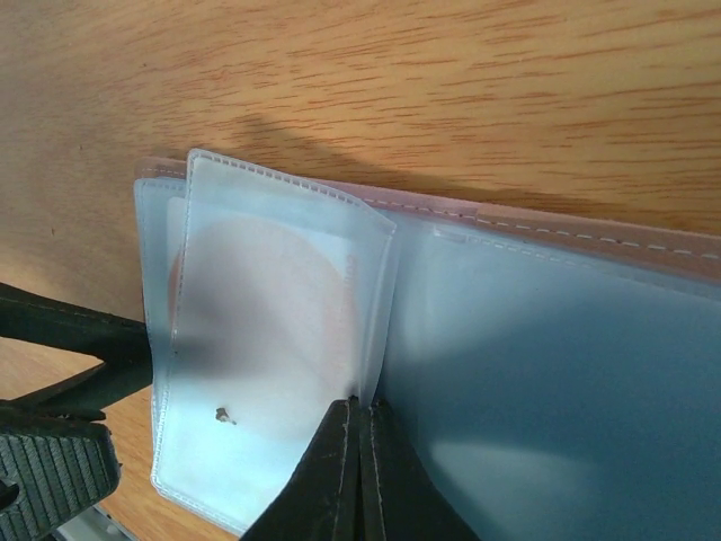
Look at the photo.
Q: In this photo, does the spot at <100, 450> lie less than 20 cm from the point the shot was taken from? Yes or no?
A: yes
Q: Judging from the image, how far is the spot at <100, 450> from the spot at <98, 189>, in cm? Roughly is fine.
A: 10 cm
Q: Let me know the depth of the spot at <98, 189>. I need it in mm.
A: 152 mm
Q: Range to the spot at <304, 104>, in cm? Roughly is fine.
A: 10 cm
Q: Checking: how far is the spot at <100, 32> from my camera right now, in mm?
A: 135 mm
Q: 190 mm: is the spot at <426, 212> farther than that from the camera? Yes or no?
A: no
